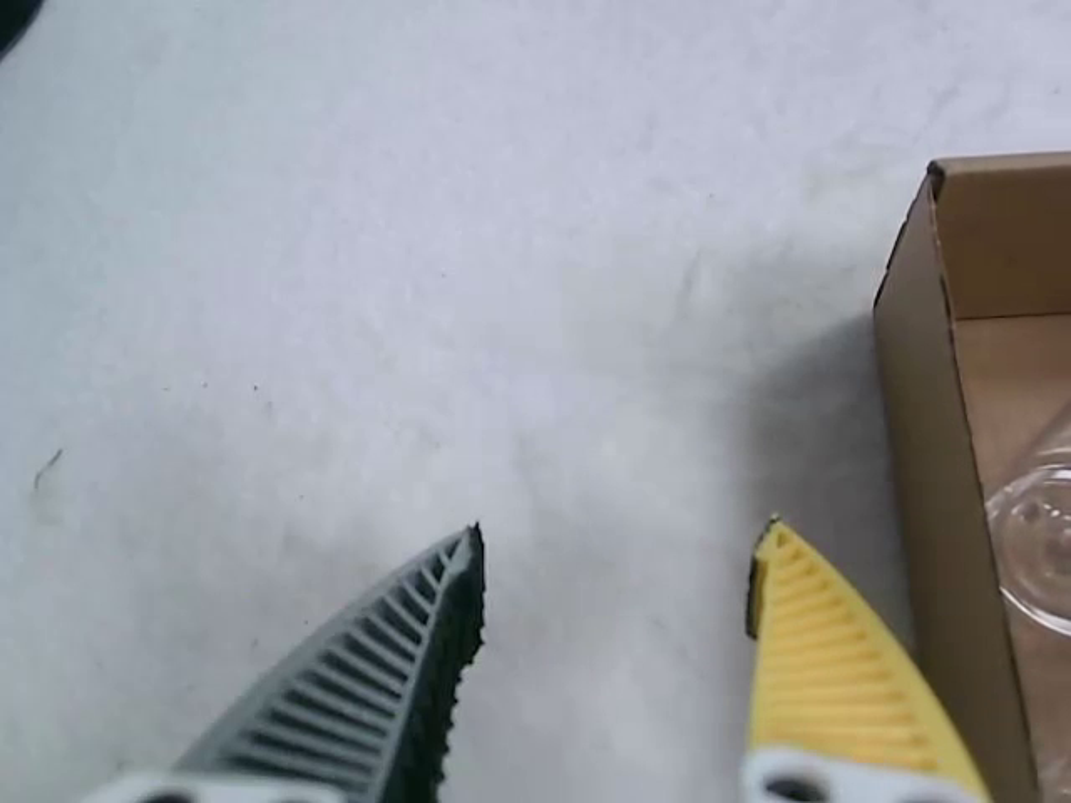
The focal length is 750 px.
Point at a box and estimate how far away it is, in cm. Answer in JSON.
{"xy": [973, 308], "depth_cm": 19.1}
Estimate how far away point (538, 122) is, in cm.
25.2
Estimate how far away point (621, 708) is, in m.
0.166
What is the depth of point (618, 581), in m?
0.178
